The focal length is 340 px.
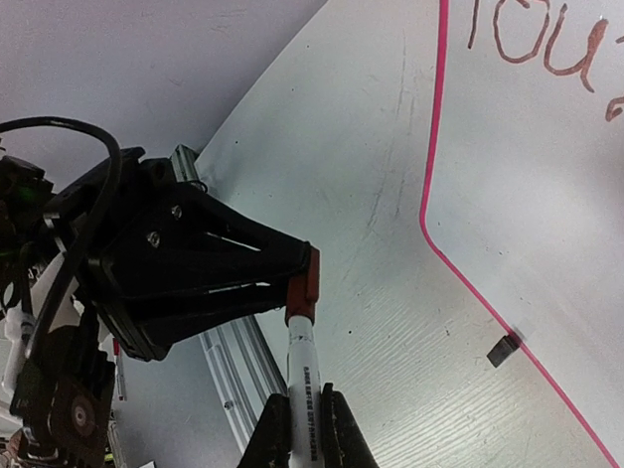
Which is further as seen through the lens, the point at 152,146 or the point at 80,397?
the point at 152,146

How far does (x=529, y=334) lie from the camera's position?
198mm

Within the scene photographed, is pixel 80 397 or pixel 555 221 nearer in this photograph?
pixel 80 397

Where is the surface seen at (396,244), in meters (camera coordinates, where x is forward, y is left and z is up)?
(0.325, -0.082, -0.011)

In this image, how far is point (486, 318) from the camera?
0.254m

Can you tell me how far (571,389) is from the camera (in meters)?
0.168

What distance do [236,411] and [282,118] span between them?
0.412 meters

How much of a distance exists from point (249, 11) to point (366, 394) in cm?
57.6

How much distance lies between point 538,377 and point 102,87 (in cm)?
68.3

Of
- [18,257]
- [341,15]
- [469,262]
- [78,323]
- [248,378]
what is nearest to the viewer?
[78,323]

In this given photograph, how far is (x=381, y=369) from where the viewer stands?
30.0 centimetres

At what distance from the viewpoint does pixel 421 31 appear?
0.365m

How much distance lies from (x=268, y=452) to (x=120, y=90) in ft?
1.962

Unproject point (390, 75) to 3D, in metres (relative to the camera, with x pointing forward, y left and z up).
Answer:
(0.381, -0.096, 0.194)

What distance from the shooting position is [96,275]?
0.127 metres

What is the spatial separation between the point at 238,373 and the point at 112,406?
1.658 feet

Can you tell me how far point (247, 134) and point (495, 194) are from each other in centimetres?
43.6

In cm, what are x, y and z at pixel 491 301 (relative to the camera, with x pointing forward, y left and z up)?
(22.8, -13.4, -5.0)

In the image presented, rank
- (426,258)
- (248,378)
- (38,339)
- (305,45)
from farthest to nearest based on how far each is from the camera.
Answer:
(305,45) > (248,378) > (426,258) > (38,339)

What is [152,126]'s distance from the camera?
1.830 feet

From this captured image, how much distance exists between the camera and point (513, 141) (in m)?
0.153

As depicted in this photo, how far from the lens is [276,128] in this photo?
490 millimetres
